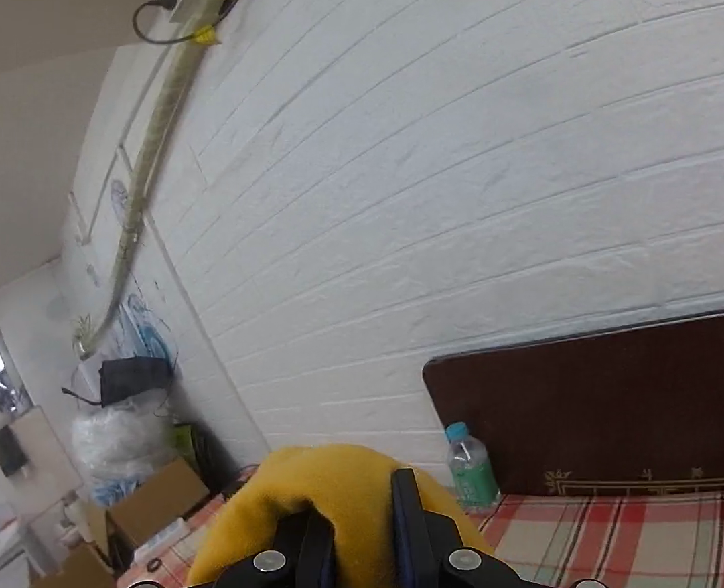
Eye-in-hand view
> Please compare pixel (53, 481) and pixel (226, 29) and say which is nearer to the camera.
pixel (226, 29)
> Camera distance of pixel (473, 351) in centimetres? Leave out the unit.
55.7
> Now find how far pixel (128, 110) is from pixel (226, 29). In centimetres, please. Leave out the unit.
48.6
> Camera distance of pixel (280, 198) in centimetres? Leave out the unit.
70.1
> How far is pixel (95, 106) from where the picture was taken in centimetres? Leave out the unit.
106.4
